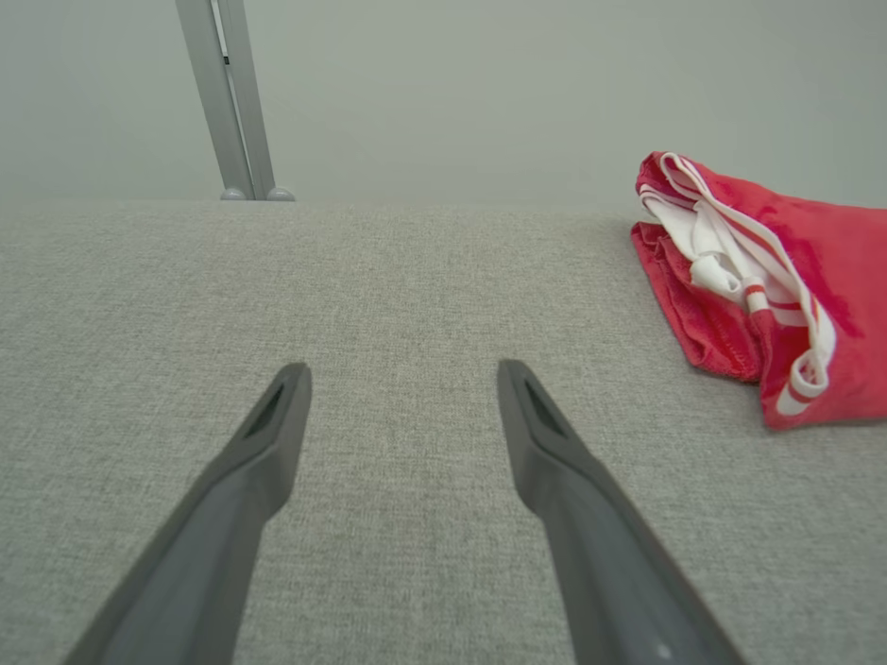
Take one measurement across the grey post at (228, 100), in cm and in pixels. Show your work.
Actual size: about 7.5 cm
Opposite edges: (202, 107), (258, 94)
Size in the image = sqrt((258 - 202)^2 + (107 - 94)^2) = 57 px
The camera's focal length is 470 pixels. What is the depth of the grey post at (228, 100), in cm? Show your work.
Depth = focal length * actual size / size in the image = 470 * 7.5 / 57 = 61.8 cm
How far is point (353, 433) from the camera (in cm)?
16.6
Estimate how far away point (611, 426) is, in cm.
16.9
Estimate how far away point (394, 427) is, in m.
0.17
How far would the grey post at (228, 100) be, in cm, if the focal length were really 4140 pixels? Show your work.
Depth = focal length * actual size / size in the image = 4140 * 7.5 / 57 = 544.7 cm
